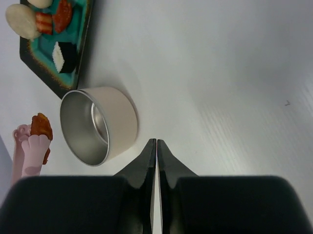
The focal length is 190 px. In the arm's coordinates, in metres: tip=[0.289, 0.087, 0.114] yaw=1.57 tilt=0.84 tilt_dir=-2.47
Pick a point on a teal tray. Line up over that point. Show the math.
Teal tray: pixel (83, 37)
Where the gripper would land: (206, 117)
Gap right in the image: about -0.188 m
Gap up in the image: about 0.106 m
Image right, in the arm's axes = (cos(yaw), sin(yaw)) = (cos(1.57), sin(1.57)) = (0.001, 1.000)
Image up, in the arm's axes = (-sin(yaw), cos(yaw)) = (-1.000, 0.001)
Move = gap right * image right + gap up * image up = -0.188 * (0.001, 1.000) + 0.106 * (-1.000, 0.001) = (-0.106, -0.188) m
New position = tip + move = (0.289, 0.087) + (-0.106, -0.188) = (0.183, -0.101) m
Length of the move = sqrt((-0.106)^2 + (-0.188)^2) = 0.216 m
Already lined up (within 0.02 m)? 0.216 >= 0.02, so no
